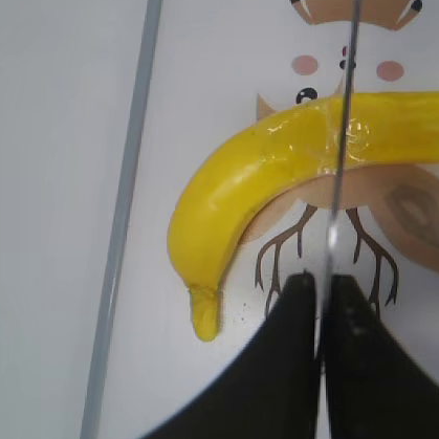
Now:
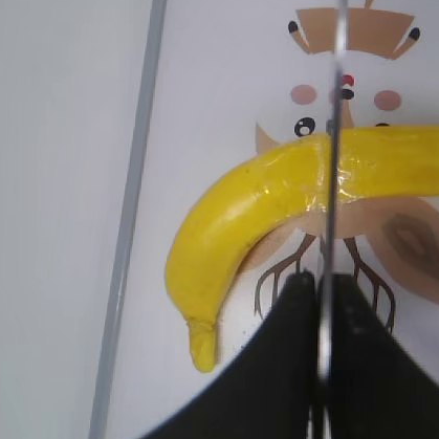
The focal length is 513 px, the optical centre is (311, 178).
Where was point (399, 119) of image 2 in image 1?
[403, 88]
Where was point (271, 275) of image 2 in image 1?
[273, 246]
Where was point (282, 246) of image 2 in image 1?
[283, 217]
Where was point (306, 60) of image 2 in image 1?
[308, 30]
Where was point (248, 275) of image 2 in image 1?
[250, 245]
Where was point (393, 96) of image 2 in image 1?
[396, 67]
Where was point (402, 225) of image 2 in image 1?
[406, 195]
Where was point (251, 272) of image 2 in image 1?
[253, 243]
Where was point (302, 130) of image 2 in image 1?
[303, 100]
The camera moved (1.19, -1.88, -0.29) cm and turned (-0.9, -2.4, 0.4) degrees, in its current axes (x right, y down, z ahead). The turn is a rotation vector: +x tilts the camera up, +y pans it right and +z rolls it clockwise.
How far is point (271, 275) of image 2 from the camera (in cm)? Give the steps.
In image 1: (273, 246)
Lens distortion: small
Without the rotation = (273, 246) rotated by (0.9, 2.4, -0.4) degrees = (295, 238)
Parallax in y = 238 − 275 = -37 px
Pixels from centre = 238 − 178 = 60 px
Depth = (focal length × move down − pixels from centre × move ahead) / parallax = (513 × (-1.88) − 60 × (-0.29)) / (-37) = (-964.44 − (-17.4)) / (-37) = -947.04 / (-37) = 25.6 cm
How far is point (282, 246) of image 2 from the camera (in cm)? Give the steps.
In image 1: (283, 217)
Lens distortion: small
Without the rotation = (283, 217) rotated by (0.9, 2.4, -0.4) degrees = (305, 209)
Parallax in y = 209 − 246 = -37 px
Pixels from centre = 209 − 178 = 31 px
Depth = (focal length × move down − pixels from centre × move ahead) / parallax = (513 × (-1.88) − 31 × (-0.29)) / (-37) = (-964.44 − (-8.99)) / (-37) = -955.45 / (-37) = 25.8 cm
